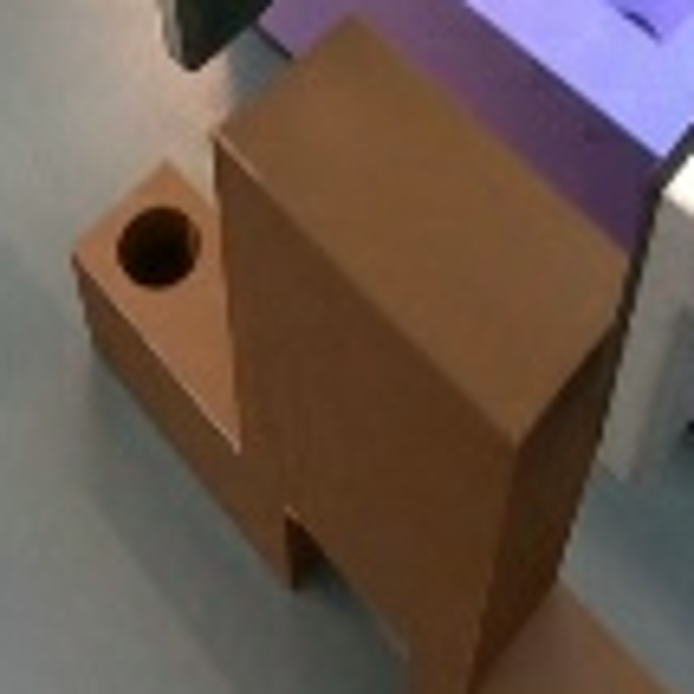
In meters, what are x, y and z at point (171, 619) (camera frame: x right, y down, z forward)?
(-0.039, 0.046, 0.226)

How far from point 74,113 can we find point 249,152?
0.524 feet

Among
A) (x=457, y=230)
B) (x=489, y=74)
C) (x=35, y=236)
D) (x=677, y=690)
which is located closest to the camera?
(x=457, y=230)

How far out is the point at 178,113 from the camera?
0.295 m

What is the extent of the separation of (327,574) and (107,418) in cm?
6.3

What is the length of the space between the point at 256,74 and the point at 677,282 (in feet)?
0.684

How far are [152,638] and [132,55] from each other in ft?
0.467

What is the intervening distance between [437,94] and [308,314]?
32 millimetres

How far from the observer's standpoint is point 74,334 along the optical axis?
0.261 metres

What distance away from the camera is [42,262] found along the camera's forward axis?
0.889 ft

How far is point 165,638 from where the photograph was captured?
0.735 feet

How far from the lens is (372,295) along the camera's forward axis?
0.141 meters

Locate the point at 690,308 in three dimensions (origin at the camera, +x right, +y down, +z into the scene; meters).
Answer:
(0.039, -0.003, 0.115)

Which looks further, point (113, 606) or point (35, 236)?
point (35, 236)

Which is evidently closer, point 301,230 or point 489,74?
point 301,230

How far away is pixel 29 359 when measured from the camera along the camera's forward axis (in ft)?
0.843

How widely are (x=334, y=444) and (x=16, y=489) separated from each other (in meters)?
0.103

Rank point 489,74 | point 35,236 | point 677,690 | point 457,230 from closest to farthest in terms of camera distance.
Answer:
point 457,230 < point 677,690 < point 489,74 < point 35,236

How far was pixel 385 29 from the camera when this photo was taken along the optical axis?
0.868ft

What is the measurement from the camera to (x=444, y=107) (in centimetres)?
15.6

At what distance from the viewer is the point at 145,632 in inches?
8.85

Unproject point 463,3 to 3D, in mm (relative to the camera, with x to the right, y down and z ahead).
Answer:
(27, -60, 238)

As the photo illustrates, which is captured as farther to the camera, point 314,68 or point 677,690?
point 677,690
